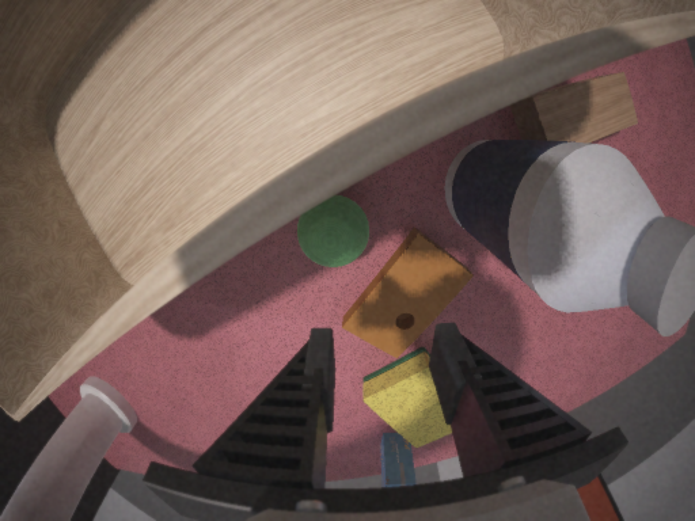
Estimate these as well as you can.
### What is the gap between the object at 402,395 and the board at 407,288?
About 1.1 centimeters

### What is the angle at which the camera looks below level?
About 68 degrees

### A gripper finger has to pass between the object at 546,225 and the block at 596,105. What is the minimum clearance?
About 0.4 centimeters

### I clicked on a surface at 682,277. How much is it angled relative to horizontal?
About 0 degrees

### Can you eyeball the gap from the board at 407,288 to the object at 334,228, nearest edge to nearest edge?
About 2.2 centimeters

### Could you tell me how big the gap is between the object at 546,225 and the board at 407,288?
About 1.9 centimeters

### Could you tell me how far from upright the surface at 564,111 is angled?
About 90 degrees

